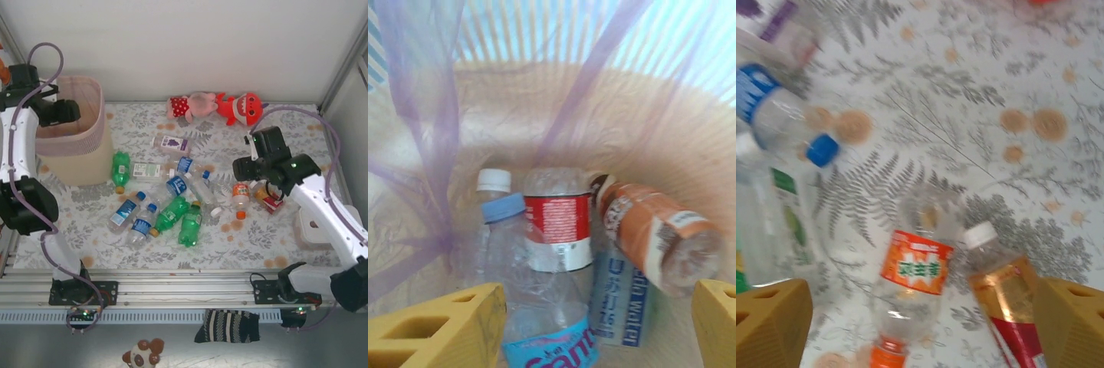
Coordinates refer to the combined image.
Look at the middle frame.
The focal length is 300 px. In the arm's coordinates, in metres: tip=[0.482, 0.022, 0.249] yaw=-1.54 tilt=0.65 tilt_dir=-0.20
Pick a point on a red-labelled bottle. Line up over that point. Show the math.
Red-labelled bottle: at (556, 223)
Where the gripper would land: (566, 262)
Offset right in the image ≈ -0.008 m
Offset up in the image ≈ 0.031 m
Image right, in the arm's axes = (cos(yaw), sin(yaw)) = (cos(-1.54), sin(-1.54)) = (0.031, -1.000)
Image up, in the arm's axes = (-sin(yaw), cos(yaw)) = (1.000, 0.031)
Move = offset right · image right + offset up · image up = -0.008 · (0.031, -1.000) + 0.031 · (1.000, 0.031) = (0.031, 0.009) m
New position = tip + move = (0.482, 0.022) + (0.031, 0.009) = (0.513, 0.031) m
Length of the move = √(0.031² + 0.009²) = 0.032 m
Lined up before the move (within 0.02 m)? 0.032 ≥ 0.02, so no
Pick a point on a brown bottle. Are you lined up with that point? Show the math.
Brown bottle: at (657, 238)
Where the gripper would land: (566, 262)
Offset right in the image ≈ 0.055 m
Offset up in the image ≈ 0.017 m
Image right, in the arm's axes = (cos(yaw), sin(yaw)) = (cos(-1.54), sin(-1.54)) = (0.031, -1.000)
Image up, in the arm's axes = (-sin(yaw), cos(yaw)) = (1.000, 0.031)
Move = offset right · image right + offset up · image up = 0.055 · (0.031, -1.000) + 0.017 · (1.000, 0.031) = (0.019, -0.054) m
New position = tip + move = (0.482, 0.022) + (0.019, -0.054) = (0.501, -0.032) m
Length of the move = √(0.019² + (-0.054)²) = 0.057 m
Lined up (within 0.02 m)? 0.057 ≥ 0.02, so no
